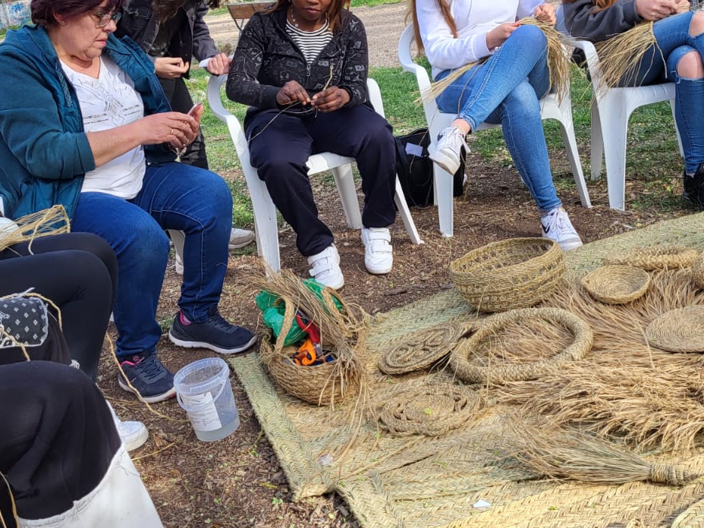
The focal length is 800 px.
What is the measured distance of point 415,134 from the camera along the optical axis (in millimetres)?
4059

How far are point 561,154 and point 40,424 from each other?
3.56 meters

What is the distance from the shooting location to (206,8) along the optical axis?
11.8 ft

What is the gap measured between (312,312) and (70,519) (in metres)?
1.21

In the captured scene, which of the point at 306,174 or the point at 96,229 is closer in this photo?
the point at 96,229

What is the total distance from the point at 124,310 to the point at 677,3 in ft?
8.79

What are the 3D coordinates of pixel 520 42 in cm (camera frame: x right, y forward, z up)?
(71, 334, 93)

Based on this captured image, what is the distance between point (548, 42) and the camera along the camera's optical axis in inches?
137

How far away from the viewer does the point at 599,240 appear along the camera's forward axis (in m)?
3.34

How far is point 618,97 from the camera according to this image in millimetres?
3543

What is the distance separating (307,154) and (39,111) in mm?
1097

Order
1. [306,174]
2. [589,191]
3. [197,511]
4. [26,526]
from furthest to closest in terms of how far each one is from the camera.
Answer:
1. [589,191]
2. [306,174]
3. [197,511]
4. [26,526]

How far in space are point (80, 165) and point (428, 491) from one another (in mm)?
1447

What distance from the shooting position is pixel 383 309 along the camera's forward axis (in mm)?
3109

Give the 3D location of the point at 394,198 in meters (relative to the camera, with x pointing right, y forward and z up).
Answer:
(0.19, 3.54, 0.29)

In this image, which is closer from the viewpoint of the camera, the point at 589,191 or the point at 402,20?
the point at 589,191

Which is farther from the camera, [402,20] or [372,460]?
[402,20]

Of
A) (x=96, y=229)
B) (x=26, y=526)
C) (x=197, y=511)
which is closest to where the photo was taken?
(x=26, y=526)

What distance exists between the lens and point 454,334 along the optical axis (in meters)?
2.62

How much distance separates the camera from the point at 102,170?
8.80 ft

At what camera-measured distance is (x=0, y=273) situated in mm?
2010

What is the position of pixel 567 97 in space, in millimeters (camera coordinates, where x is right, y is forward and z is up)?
(980, 3644, 762)

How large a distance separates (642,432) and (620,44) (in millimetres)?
2078
